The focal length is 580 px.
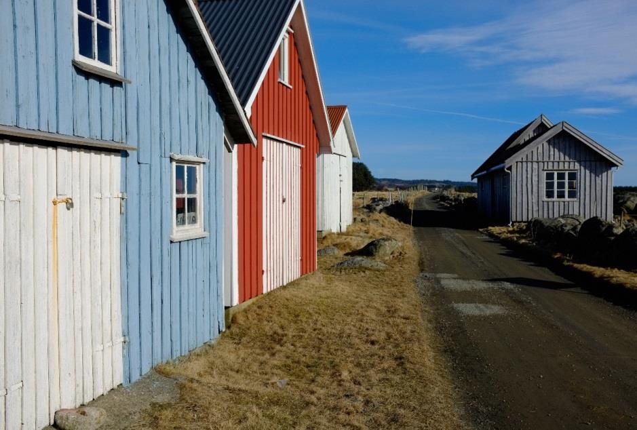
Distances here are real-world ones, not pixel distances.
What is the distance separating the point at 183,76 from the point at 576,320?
7.60m

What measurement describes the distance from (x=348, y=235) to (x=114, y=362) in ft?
56.7

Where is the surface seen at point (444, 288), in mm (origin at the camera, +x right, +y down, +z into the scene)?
(2832, 1652, 13016)

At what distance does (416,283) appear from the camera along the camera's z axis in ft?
44.4

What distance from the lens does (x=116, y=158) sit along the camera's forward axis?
20.1ft

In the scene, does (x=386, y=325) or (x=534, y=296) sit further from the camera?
(x=534, y=296)

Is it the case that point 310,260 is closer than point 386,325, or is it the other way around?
point 386,325

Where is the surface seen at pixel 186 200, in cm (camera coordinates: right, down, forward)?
(-180, -20, 793)

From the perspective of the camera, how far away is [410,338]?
29.0 ft

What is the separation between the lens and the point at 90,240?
5711mm

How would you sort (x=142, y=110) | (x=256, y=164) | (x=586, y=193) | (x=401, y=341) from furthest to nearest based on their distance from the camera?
(x=586, y=193)
(x=256, y=164)
(x=401, y=341)
(x=142, y=110)

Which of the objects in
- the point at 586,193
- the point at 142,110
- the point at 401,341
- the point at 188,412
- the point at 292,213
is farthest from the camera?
the point at 586,193

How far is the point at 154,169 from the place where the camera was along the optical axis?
693 centimetres

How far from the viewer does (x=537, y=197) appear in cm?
2731

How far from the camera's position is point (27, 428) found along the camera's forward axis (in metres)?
4.69

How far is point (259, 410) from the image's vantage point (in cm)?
583

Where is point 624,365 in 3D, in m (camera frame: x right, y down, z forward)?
(3.96, 1.95, 7.50)

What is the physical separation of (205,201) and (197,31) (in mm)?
2336

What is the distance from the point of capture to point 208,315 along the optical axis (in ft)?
27.6

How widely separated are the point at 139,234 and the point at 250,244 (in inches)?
166

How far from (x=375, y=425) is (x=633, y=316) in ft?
22.3

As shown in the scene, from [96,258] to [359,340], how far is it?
14.4ft

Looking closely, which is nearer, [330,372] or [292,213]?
[330,372]
